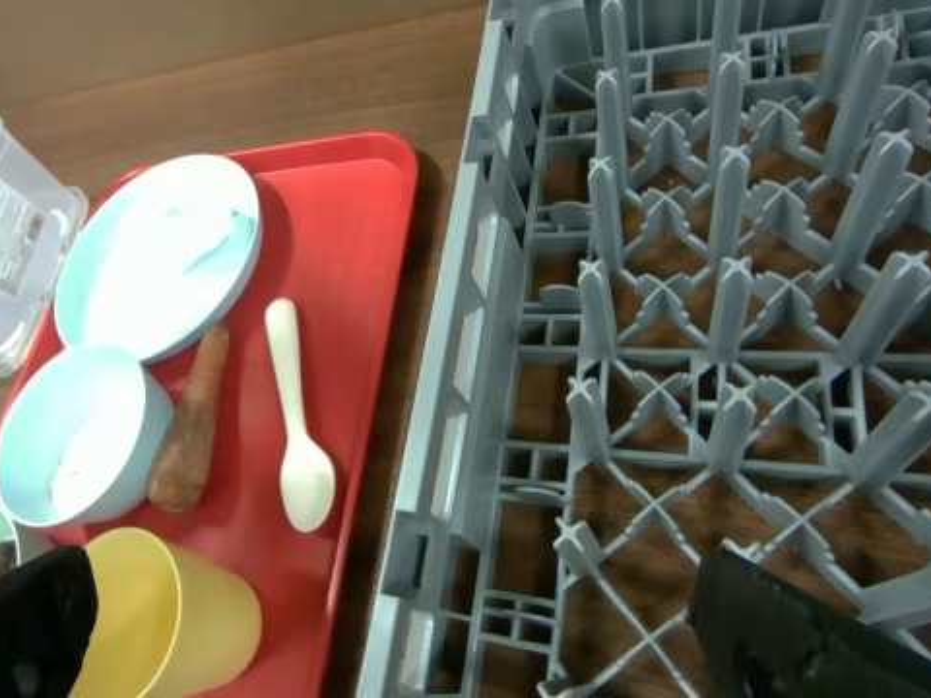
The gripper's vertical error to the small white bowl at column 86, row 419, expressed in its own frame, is 14.8cm down.
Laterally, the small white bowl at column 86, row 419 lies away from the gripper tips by 20.9cm left.
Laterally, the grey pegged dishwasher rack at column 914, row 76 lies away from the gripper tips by 26.7cm right.
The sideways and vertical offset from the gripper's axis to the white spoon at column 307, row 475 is 4.9cm left and 13.9cm down.
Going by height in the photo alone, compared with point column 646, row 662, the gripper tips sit higher.
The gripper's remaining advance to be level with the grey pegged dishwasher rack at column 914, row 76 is 28.1cm.
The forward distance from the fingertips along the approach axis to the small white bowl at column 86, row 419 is 29.0cm.
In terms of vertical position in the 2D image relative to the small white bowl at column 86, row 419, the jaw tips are further down.
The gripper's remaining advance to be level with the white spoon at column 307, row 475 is 21.7cm.
